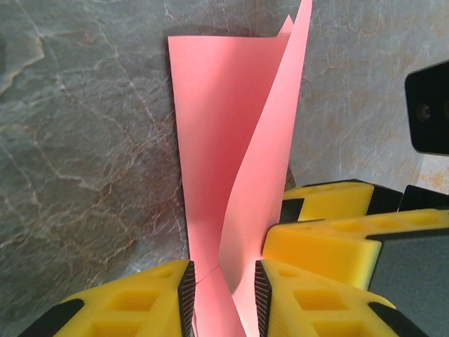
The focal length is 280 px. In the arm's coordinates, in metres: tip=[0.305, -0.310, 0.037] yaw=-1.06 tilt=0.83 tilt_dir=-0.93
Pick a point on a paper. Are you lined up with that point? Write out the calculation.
Paper: pixel (236, 84)
Where the gripper would land, going straight down: (178, 241)
Offset right in the picture ≈ 0.034 m
Offset up in the picture ≈ 0.058 m
Picture right, in the arm's axes = (cos(yaw), sin(yaw)) = (cos(-1.06), sin(-1.06)) = (0.489, -0.872)
Picture up, in the arm's axes = (-sin(yaw), cos(yaw)) = (0.872, 0.489)
Move = offset right × picture right + offset up × picture up = 0.034 × (0.489, -0.872) + 0.058 × (0.872, 0.489) = (0.067, -0.001) m
Target = tip + move = (0.305, -0.310) + (0.067, -0.001) = (0.372, -0.311) m
Distance to move = √(0.067² + (-0.001)²) = 0.067 m
Lined up (within 0.02 m)? 0.067 ≥ 0.02, so no
